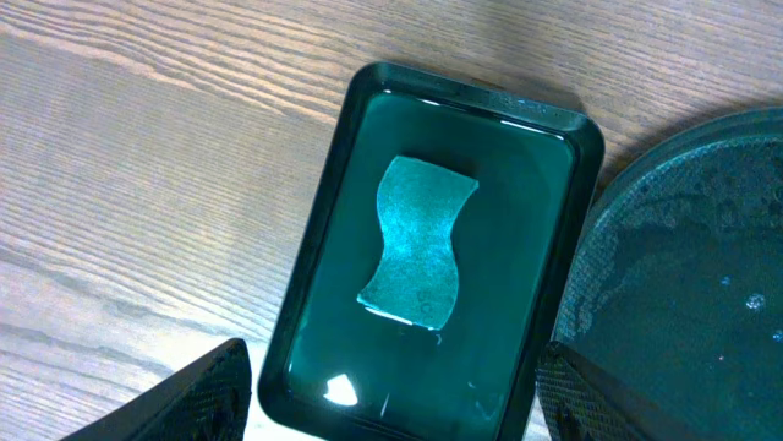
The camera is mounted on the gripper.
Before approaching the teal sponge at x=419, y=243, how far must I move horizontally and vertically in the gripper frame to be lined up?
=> 1.8 cm right; 7.0 cm down
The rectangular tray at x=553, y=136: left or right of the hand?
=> right
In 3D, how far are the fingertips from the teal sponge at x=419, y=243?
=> 19.6 cm
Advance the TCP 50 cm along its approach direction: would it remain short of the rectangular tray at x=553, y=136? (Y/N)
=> N
